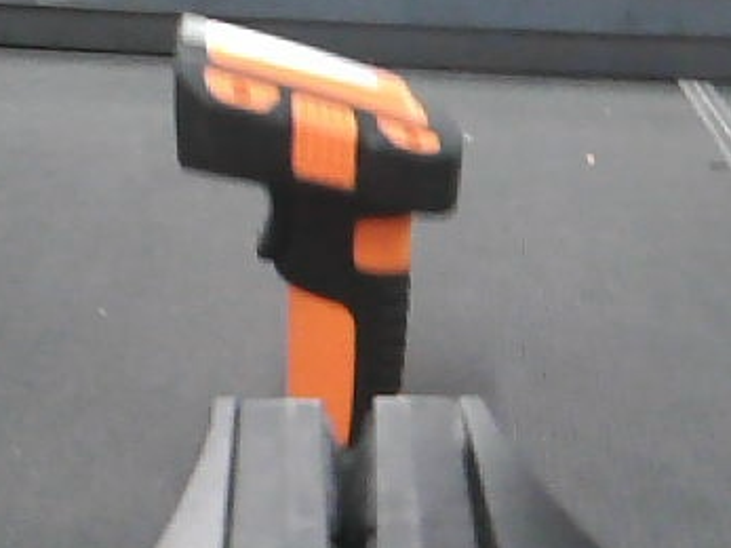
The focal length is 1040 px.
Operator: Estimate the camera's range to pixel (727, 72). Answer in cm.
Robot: 93.4
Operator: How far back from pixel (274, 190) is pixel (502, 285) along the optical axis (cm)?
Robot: 23.8
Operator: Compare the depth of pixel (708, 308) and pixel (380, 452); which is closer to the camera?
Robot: pixel (380, 452)
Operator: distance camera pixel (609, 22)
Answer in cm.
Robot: 92.1
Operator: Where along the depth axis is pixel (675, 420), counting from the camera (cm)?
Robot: 47.6
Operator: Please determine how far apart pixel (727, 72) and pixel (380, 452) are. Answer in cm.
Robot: 90.9
